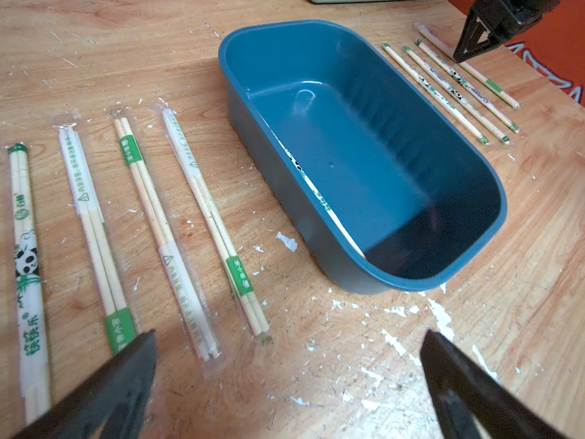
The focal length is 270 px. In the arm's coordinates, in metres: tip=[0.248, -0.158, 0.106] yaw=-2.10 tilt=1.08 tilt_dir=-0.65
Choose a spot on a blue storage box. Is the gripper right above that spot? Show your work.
Blue storage box: at (410, 187)
Going straight down, the gripper lands at: (254, 363)
Error right in the picture ≈ 0.149 m
Error up in the picture ≈ 0.147 m
Picture right, in the arm's axes = (cos(yaw), sin(yaw)) = (cos(-2.10), sin(-2.10)) = (-0.505, -0.863)
Picture up, in the arm's axes = (-sin(yaw), cos(yaw)) = (0.863, -0.505)
Move = error right * picture right + error up * picture up = 0.149 * (-0.505, -0.863) + 0.147 * (0.863, -0.505) = (0.052, -0.203) m
New position = tip + move = (0.248, -0.158) + (0.052, -0.203) = (0.300, -0.361) m
Length of the move = sqrt(0.052^2 + (-0.203)^2) = 0.210 m
Lined up (within 0.02 m)? 0.210 >= 0.02, so no
